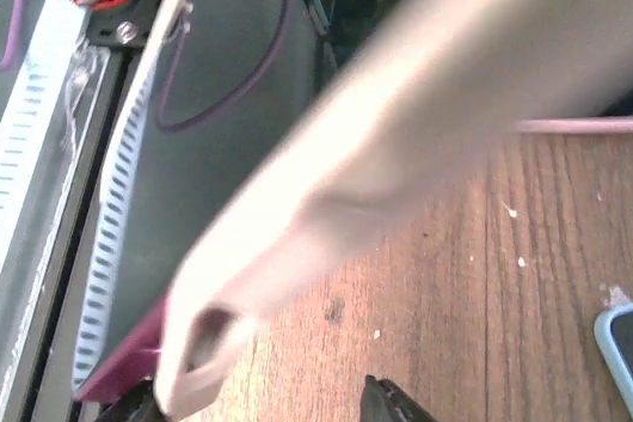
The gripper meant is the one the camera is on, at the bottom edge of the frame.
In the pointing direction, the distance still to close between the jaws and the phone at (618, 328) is 14.6cm.
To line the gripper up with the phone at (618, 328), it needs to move 20.0cm to the right.
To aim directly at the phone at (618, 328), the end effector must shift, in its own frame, down.
